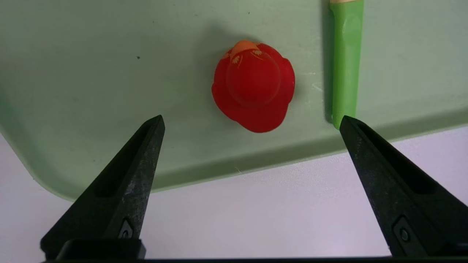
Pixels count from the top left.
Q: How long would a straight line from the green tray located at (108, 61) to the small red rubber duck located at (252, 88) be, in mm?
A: 90 mm
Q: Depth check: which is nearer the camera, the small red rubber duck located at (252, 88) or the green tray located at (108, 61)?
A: the small red rubber duck
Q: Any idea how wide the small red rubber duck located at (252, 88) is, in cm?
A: 4.7 cm
